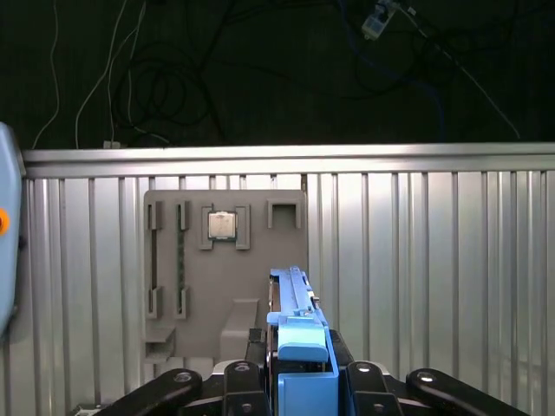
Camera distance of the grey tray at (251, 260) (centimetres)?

around 44.1 centimetres

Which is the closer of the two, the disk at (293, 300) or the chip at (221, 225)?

the disk

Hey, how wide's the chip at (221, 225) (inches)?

around 1.3 inches

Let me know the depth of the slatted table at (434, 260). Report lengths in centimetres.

around 45.3 centimetres

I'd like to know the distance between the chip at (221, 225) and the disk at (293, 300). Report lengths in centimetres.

around 26.4 centimetres

